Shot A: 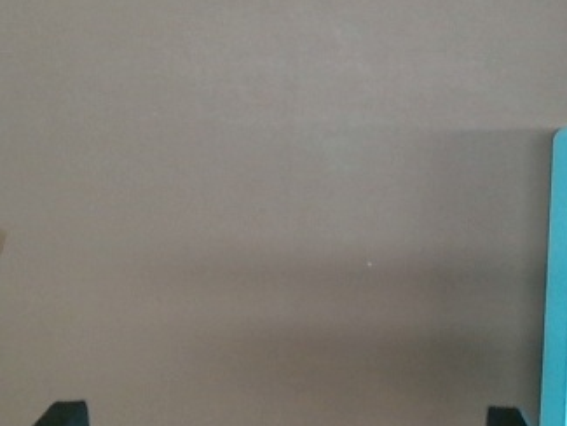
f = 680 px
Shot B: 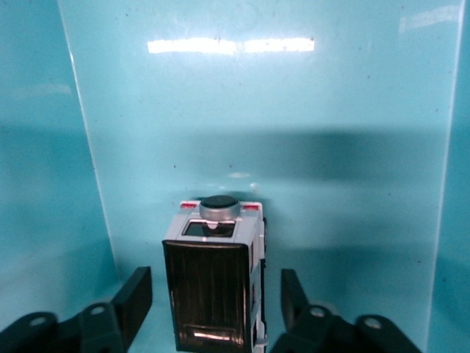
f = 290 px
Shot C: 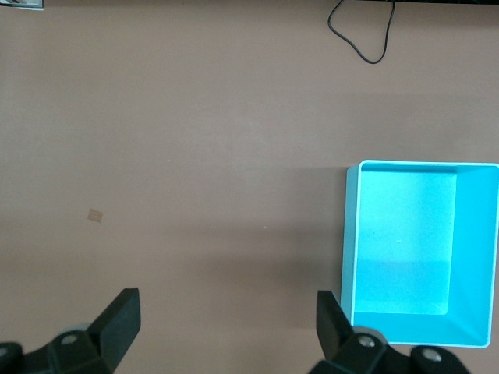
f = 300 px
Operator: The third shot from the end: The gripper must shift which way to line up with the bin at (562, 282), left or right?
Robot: Right, judging by the image.
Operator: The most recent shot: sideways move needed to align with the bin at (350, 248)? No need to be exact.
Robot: Just about 20 cm right.
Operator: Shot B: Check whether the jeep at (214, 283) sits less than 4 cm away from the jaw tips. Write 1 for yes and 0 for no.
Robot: 1
